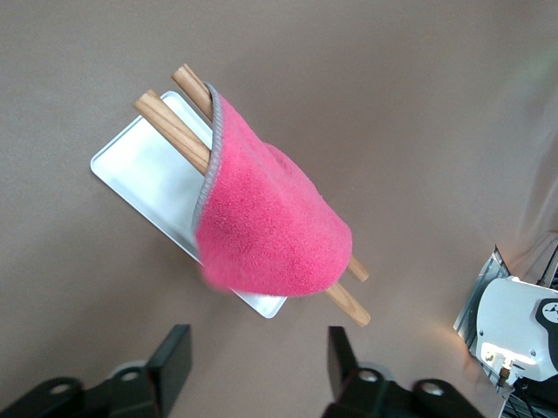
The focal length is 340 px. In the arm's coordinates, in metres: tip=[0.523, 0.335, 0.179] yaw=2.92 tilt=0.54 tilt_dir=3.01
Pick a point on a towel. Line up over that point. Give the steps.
Towel: pixel (271, 232)
Where the gripper would land: (173, 272)
Offset right in the picture: about 0.033 m
Offset up in the picture: about 0.047 m
Picture right, in the arm's axes = (cos(yaw), sin(yaw)) = (cos(2.92), sin(2.92)) = (-0.976, 0.220)
Picture up, in the arm's axes = (-sin(yaw), cos(yaw)) = (-0.220, -0.976)
Move = offset right * picture right + offset up * picture up = 0.033 * (-0.976, 0.220) + 0.047 * (-0.220, -0.976) = (-0.043, -0.039) m
Target = tip + move = (0.523, 0.335) + (-0.043, -0.039) = (0.480, 0.296) m
Distance to move = sqrt((-0.043)^2 + (-0.039)^2) = 0.058 m
Already lined up (within 0.02 m)? 0.058 >= 0.02, so no
